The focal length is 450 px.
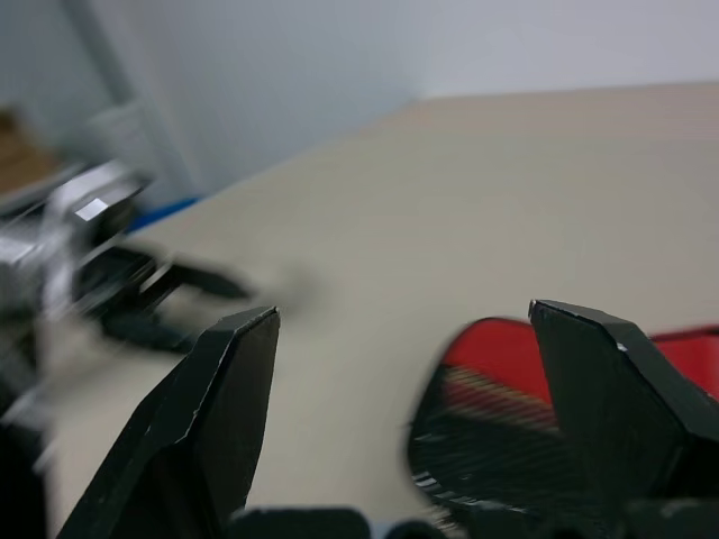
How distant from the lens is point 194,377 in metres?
0.068

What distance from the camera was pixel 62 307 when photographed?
274 millimetres

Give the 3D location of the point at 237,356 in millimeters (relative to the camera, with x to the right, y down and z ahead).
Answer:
(-19, 15, 75)

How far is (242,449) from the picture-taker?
0.075m

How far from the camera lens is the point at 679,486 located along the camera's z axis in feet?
0.200

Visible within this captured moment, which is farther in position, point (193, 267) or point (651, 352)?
point (193, 267)

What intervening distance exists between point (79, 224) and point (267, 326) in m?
0.218

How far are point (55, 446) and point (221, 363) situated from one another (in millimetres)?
302

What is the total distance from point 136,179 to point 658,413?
0.297 meters

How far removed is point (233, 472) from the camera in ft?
0.233

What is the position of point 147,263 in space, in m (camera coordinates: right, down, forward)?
(-0.138, -0.004, 0.297)

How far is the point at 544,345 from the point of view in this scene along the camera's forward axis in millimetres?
99

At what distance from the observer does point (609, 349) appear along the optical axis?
0.074 metres

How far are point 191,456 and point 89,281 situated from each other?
0.262 metres

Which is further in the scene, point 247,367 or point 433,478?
point 433,478

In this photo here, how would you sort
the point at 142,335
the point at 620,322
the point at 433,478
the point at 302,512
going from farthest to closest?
1. the point at 142,335
2. the point at 433,478
3. the point at 620,322
4. the point at 302,512

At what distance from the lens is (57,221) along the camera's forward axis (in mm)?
254

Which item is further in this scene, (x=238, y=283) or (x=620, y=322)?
(x=238, y=283)

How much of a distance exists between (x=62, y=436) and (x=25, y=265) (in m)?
0.122

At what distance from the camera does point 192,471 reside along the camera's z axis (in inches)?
2.39

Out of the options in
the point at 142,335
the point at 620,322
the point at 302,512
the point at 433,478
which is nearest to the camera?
the point at 302,512

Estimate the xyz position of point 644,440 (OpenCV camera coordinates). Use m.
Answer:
(0.044, 0.026, 0.066)
